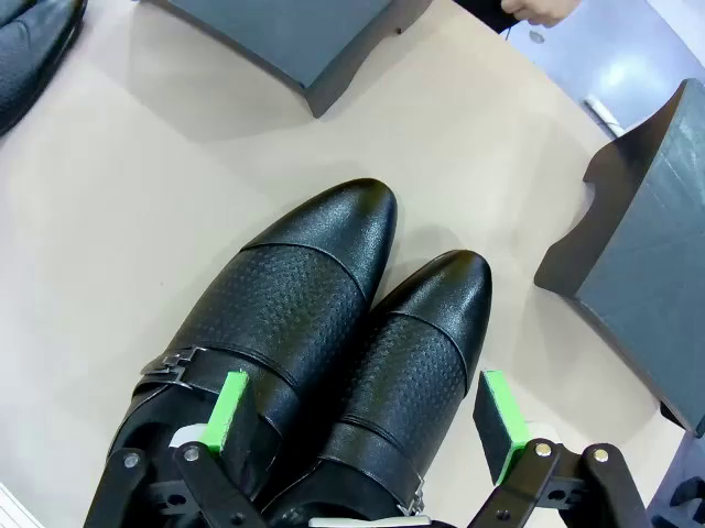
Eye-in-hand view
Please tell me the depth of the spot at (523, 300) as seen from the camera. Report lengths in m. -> 0.286
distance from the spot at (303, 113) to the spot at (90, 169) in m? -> 0.167
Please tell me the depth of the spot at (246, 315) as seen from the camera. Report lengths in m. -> 0.198
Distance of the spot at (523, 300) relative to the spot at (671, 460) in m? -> 0.282
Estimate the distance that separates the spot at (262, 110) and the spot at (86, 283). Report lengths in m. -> 0.178
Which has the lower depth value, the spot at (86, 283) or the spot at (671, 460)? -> spot at (86, 283)
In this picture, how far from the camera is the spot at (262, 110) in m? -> 0.274
